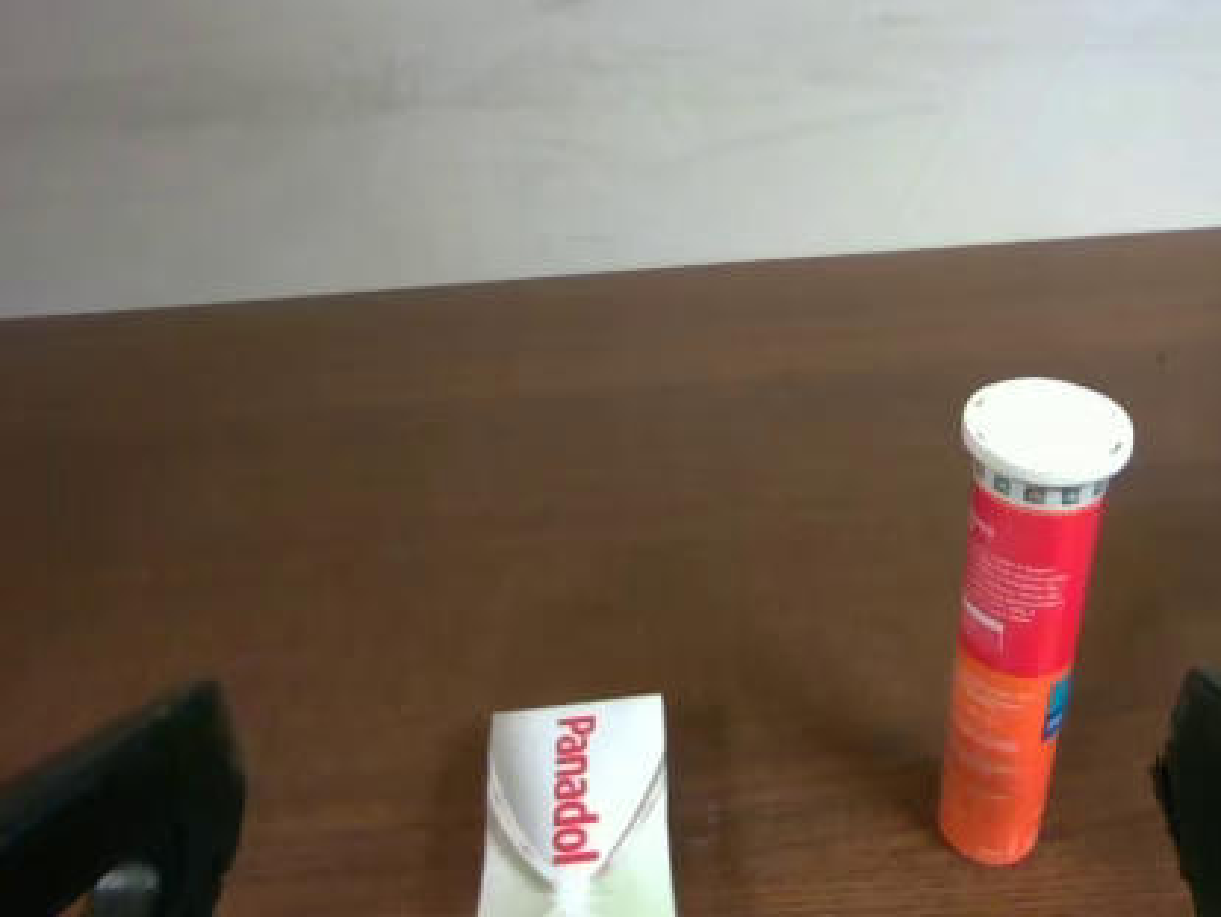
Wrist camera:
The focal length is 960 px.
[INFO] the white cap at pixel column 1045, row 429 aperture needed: 0.035 metres.
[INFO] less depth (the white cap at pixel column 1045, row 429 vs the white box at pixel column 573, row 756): The white cap.
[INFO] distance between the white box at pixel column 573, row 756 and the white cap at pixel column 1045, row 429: 0.154 metres.
